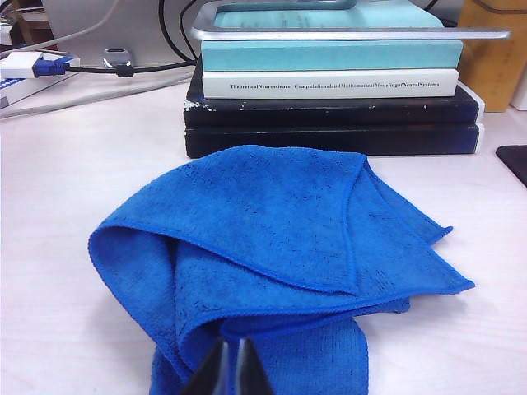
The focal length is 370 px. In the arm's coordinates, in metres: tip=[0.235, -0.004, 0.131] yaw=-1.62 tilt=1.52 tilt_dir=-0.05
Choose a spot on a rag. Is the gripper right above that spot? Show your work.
Rag: at (272, 255)
Going straight down, the gripper lands: below the picture
Error right in the picture ≈ 0.008 m
Error up in the picture ≈ 0.110 m
Picture right, in the arm's axes = (cos(yaw), sin(yaw)) = (cos(-1.62), sin(-1.62)) = (-0.049, -0.999)
Picture up, in the arm's axes = (-sin(yaw), cos(yaw)) = (0.999, -0.049)
Move = error right × picture right + error up × picture up = 0.008 × (-0.049, -0.999) + 0.110 × (0.999, -0.049) = (0.109, -0.013) m
Goal = tip + move = (0.235, -0.004) + (0.109, -0.013) = (0.344, -0.017) m
Length of the move = √(0.109² + (-0.013)²) = 0.110 m
Lined up (within 0.02 m)? 0.110 ≥ 0.02, so no
